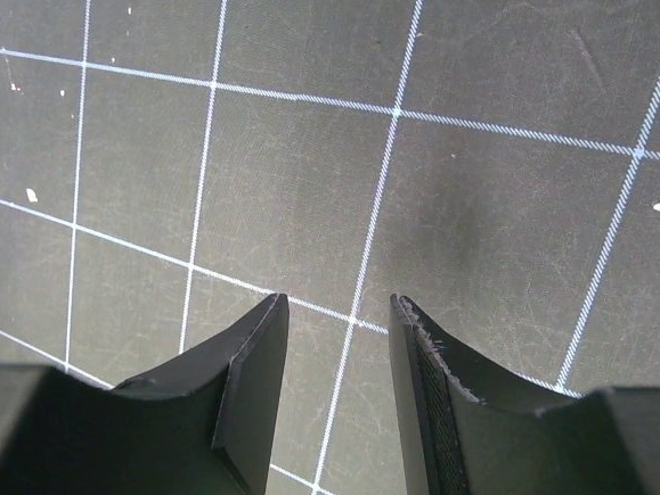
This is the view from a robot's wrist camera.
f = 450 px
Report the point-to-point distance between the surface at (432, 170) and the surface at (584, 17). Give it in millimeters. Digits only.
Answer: 86
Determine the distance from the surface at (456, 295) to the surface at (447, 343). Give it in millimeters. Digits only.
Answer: 121
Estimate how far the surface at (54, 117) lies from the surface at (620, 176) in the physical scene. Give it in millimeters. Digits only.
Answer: 342
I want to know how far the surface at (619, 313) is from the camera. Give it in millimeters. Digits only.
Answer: 186
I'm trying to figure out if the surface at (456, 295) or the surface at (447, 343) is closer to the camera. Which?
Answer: surface at (447, 343)
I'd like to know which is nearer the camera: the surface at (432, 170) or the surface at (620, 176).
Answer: surface at (620, 176)
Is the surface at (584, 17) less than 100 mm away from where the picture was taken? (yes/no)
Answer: no
